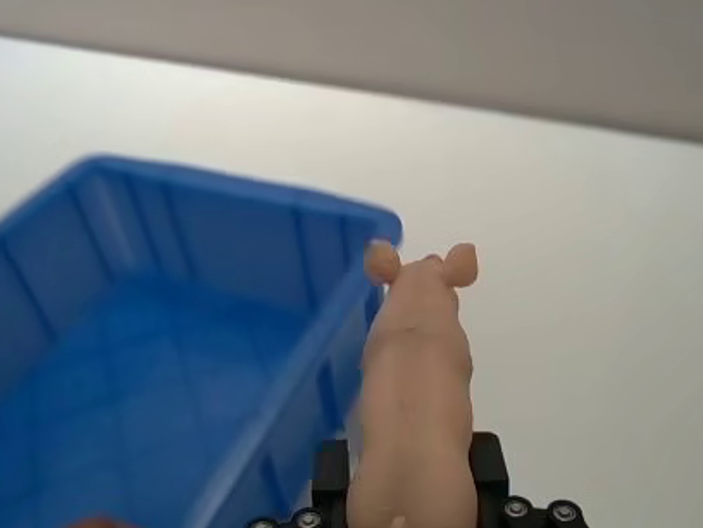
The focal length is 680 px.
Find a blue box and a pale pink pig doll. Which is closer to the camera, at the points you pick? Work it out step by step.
Blue box: pixel (136, 354), depth ≈ 33.5 cm
Pale pink pig doll: pixel (412, 509), depth ≈ 14.6 cm
Depths: 14.6 < 33.5
Closer: pale pink pig doll
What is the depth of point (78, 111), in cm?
54.3
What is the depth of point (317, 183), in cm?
45.0
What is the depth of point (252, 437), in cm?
21.6
